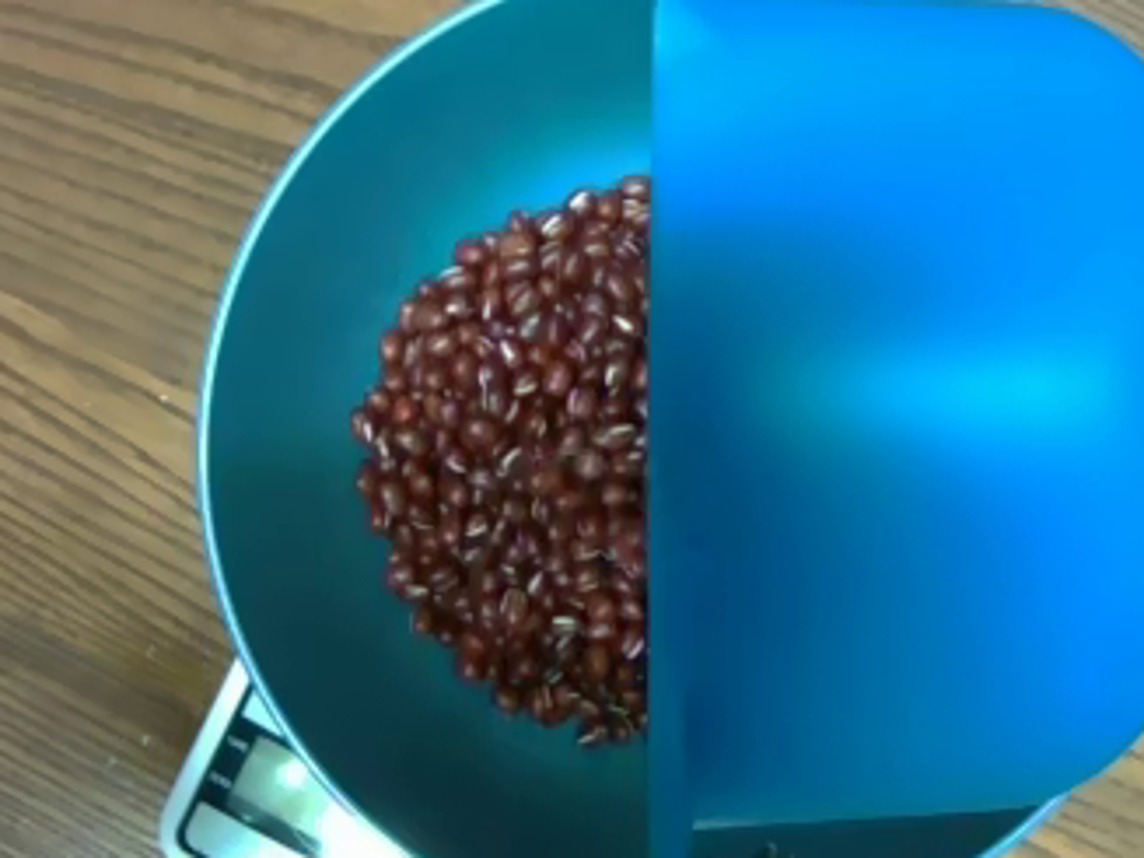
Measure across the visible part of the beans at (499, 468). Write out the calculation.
Physical size ≈ 9.8 cm
Edges: (497, 704), (502, 224)
Size in pixels = √((502 − 497)² + (704 − 224)²) = 480 px
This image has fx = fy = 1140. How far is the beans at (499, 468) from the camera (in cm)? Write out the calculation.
Distance from the camera = focal length × physical size / size in pixels = 1140 × 9.8 / 480 = 23.3 cm
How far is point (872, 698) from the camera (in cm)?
9.1
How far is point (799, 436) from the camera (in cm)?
8.6
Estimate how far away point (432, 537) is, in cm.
22.9
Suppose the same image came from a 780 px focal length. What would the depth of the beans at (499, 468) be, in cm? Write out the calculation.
Distance from the camera = focal length × physical size / size in pixels = 780 × 9.8 / 480 = 15.9 cm
